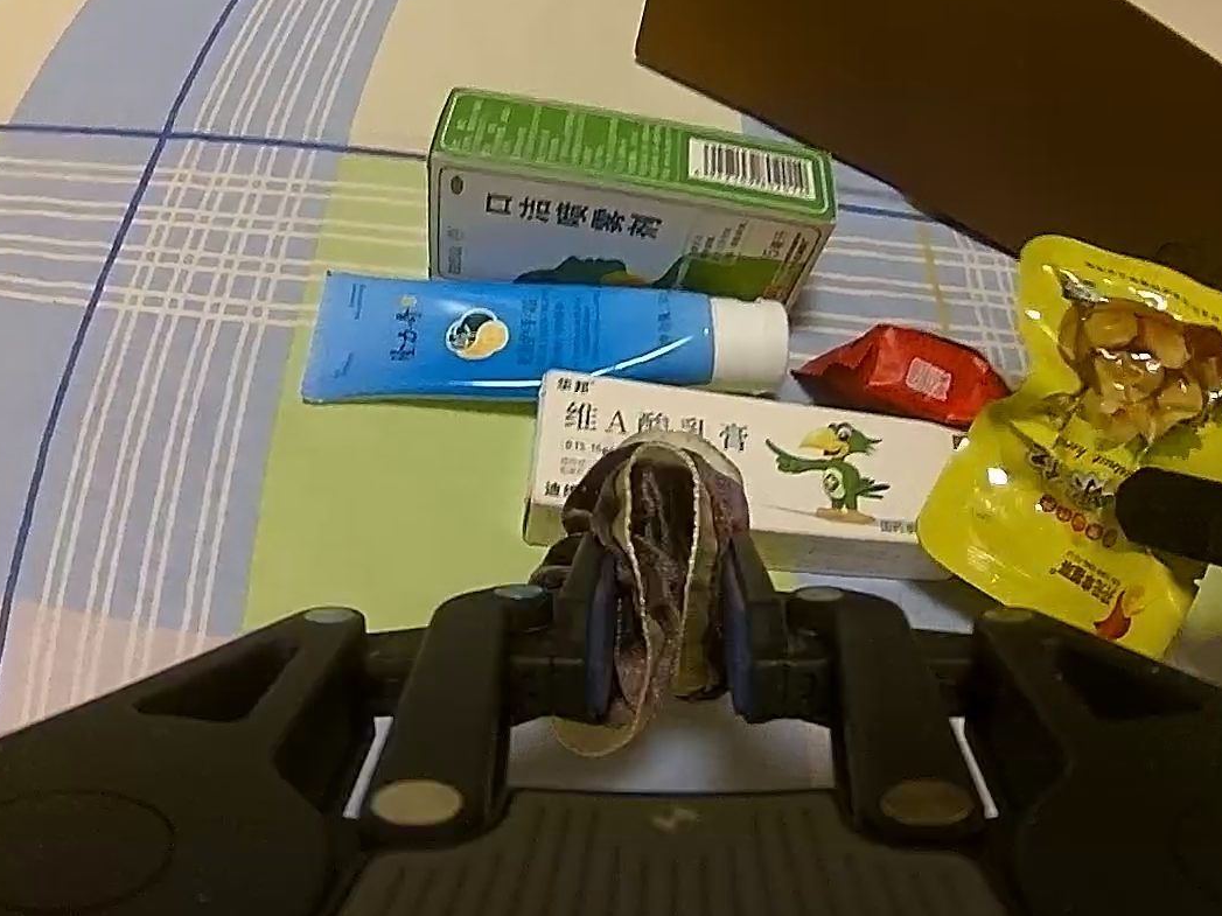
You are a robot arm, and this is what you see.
How far back from the lens is the blue tube (m)?
0.250 meters
How much does the blue tube measure along its longest side (m)?
0.120 meters
Between the yellow snack pouch and the carton at (1115,57), which is nearer the lens?
the yellow snack pouch
